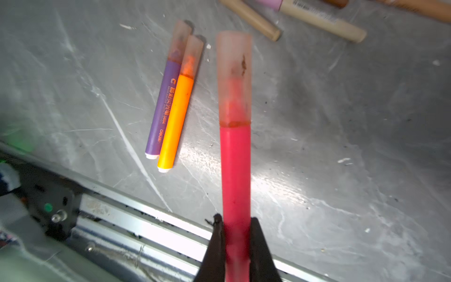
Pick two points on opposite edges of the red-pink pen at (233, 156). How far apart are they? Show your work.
Actual size ≈ 1.4 cm
Endpoints: (221, 156), (250, 156)
Size in pixels = 250 - 221 = 29 px
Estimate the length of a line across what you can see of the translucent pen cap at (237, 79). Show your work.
Actual size ≈ 1.5 cm
Endpoints: (217, 79), (251, 79)
Size in pixels = 251 - 217 = 34 px
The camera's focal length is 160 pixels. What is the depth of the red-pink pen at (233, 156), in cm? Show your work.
Depth = focal length × actual size / size in pixels = 160 × 1.4 / 29 = 7.7 cm
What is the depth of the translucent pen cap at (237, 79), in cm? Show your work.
Depth = focal length × actual size / size in pixels = 160 × 1.5 / 34 = 7.1 cm
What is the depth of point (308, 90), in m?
0.16
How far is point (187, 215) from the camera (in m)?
0.19
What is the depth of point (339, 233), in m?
0.17
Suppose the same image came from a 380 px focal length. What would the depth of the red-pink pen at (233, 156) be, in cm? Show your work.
Depth = focal length × actual size / size in pixels = 380 × 1.4 / 29 = 18.3 cm
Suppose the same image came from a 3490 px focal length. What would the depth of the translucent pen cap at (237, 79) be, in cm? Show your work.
Depth = focal length × actual size / size in pixels = 3490 × 1.5 / 34 = 154.0 cm
